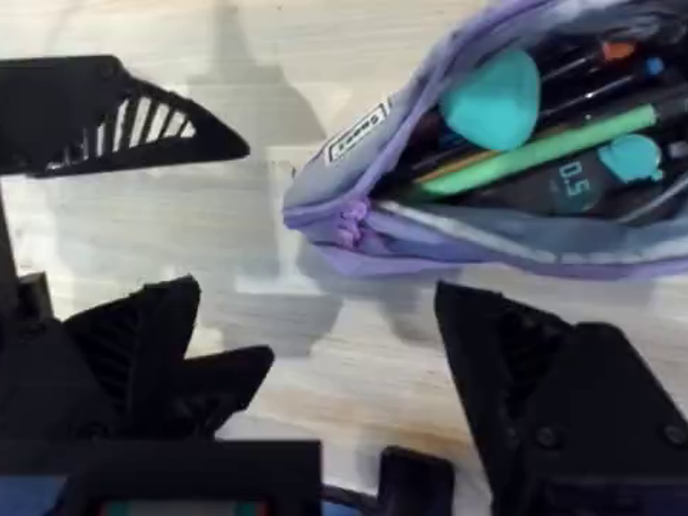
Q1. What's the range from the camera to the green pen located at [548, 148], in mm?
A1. Looks like 225 millimetres.

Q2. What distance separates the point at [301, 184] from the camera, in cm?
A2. 24.2 centimetres or so.

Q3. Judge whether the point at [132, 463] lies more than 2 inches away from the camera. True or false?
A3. True

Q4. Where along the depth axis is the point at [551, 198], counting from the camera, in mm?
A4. Roughly 237 millimetres from the viewpoint.

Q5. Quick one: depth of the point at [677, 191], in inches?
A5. Close to 8.5 inches.

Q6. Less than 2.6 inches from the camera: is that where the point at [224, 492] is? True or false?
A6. False

